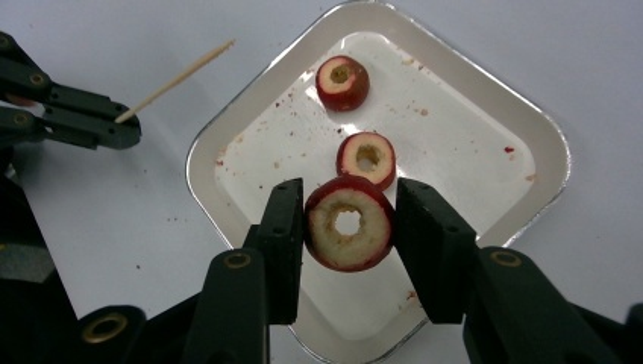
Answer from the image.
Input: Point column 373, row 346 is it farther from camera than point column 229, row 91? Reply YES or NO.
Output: NO
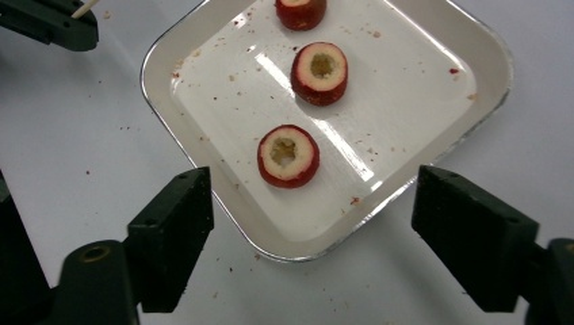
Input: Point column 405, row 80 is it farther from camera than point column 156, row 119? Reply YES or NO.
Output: NO
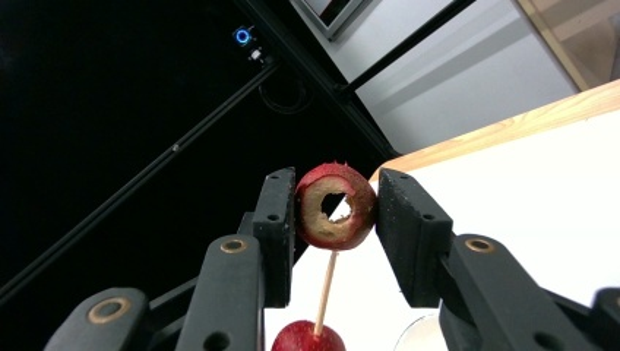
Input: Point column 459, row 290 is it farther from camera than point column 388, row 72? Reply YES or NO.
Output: NO
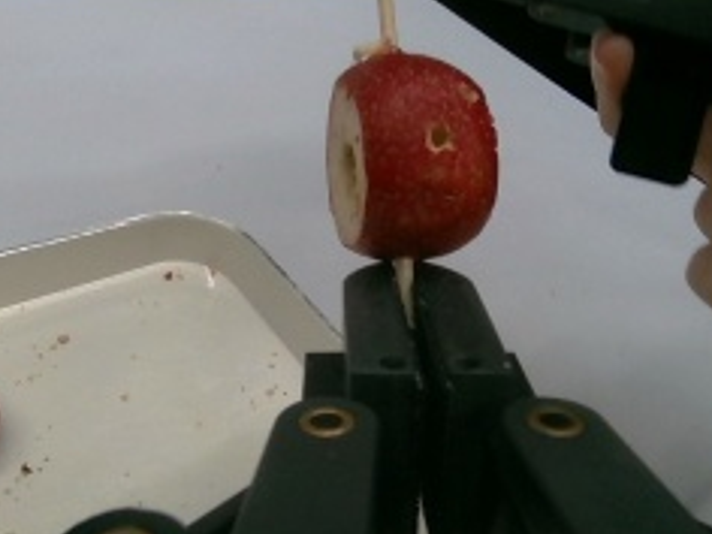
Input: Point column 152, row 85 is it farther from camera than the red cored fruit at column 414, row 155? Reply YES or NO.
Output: YES
